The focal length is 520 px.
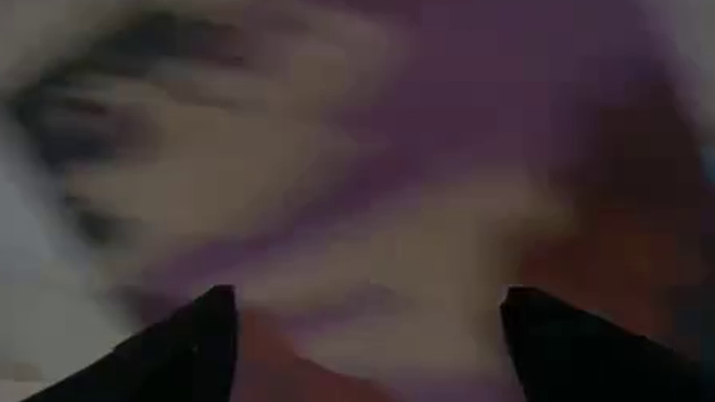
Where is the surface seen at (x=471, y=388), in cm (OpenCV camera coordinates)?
(3.5, 5.8, 15.9)

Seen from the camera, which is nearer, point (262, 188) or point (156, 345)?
point (156, 345)

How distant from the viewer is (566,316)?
91 millimetres

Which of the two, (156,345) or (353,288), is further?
(353,288)

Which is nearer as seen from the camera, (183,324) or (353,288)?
(183,324)

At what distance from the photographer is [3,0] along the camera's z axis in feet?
0.399

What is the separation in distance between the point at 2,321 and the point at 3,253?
2.1 cm

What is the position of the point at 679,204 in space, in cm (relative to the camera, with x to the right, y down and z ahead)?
(9.1, 0.1, 15.1)

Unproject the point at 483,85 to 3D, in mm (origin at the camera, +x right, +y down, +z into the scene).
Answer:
(33, -30, 138)

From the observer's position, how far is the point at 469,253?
0.489 ft

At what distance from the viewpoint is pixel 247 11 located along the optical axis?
128mm

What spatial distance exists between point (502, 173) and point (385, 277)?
4.4 cm

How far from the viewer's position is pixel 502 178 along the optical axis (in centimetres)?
14.5

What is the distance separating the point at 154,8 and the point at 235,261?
0.226 feet

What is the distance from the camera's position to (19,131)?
129 mm

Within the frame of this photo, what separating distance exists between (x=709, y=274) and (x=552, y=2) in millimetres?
91

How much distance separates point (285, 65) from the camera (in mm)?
132

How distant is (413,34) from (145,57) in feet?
0.225

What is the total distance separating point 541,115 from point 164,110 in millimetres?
100

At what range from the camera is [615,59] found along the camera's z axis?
0.140m

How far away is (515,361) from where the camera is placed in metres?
0.104
